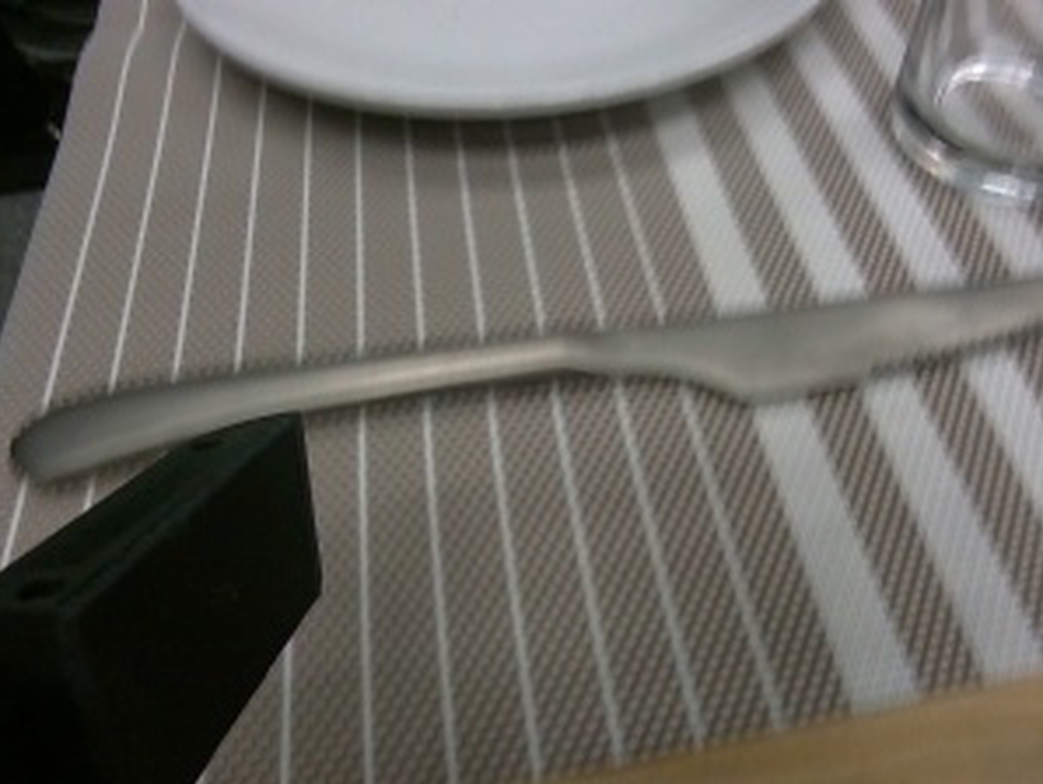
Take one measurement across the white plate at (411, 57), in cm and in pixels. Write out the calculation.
Real span ~ 12.8 cm
Edge pixels: (232, 57), (747, 57)
Span in pixels = 747 - 232 = 515 px
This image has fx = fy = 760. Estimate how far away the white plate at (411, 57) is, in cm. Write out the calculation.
Depth = focal length * real span / span in pixels = 760 * 12.8 / 515 = 18.9 cm
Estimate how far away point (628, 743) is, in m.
0.118
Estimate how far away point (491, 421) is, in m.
0.149
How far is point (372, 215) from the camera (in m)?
0.181
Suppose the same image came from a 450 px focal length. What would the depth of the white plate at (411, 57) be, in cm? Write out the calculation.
Depth = focal length * real span / span in pixels = 450 * 12.8 / 515 = 11.2 cm
